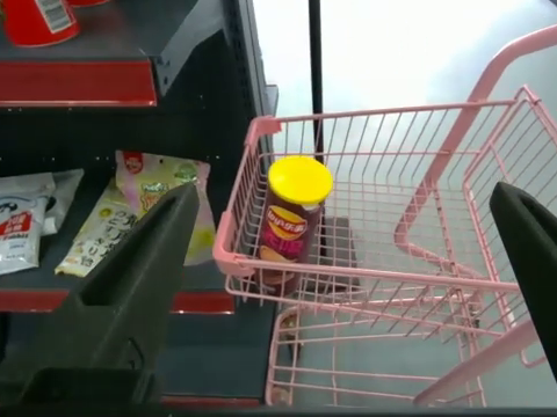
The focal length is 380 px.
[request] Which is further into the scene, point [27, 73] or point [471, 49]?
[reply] point [471, 49]
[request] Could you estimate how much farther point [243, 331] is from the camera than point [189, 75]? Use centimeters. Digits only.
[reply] 31.5
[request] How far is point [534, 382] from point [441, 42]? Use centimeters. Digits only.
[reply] 214.3
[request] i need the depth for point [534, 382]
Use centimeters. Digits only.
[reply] 93.4
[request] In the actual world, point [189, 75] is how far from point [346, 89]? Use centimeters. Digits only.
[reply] 155.3
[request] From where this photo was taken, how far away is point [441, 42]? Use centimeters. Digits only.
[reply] 237.3
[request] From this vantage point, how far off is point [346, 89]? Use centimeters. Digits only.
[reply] 208.9
